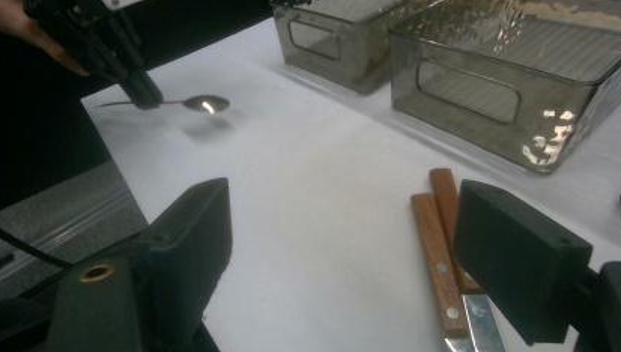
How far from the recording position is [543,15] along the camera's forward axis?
15.68 inches

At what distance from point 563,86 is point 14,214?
1723mm

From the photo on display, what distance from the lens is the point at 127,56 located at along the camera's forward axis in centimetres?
32.7

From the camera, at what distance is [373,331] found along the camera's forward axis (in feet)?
0.592

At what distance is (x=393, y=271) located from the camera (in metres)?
0.203

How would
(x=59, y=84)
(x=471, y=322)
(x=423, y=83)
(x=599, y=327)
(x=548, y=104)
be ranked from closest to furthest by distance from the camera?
(x=599, y=327)
(x=471, y=322)
(x=548, y=104)
(x=423, y=83)
(x=59, y=84)

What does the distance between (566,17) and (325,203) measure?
382 millimetres

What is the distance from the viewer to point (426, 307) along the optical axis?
0.185m

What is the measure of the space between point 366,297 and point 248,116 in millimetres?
232

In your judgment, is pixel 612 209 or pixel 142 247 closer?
pixel 142 247

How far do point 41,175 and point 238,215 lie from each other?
4.443ft

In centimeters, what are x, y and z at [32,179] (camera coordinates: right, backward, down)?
(-103.5, -121.3, 1.4)

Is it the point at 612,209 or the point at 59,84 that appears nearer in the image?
the point at 612,209

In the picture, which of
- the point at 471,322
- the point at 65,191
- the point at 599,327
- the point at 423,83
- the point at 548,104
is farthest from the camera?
the point at 65,191

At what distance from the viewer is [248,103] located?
1.226 ft

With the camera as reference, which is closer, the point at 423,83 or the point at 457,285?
the point at 457,285

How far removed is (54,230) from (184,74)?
1115mm

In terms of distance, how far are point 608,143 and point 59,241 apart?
146.7 centimetres

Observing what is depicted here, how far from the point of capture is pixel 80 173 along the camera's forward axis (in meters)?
1.293

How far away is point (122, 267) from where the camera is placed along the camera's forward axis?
0.061 meters

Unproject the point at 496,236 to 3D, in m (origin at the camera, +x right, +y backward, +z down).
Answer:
(0.046, -0.080, 0.015)

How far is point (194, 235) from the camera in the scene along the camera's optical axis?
0.071 metres

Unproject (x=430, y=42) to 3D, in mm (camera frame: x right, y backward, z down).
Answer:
(91, -245, -100)
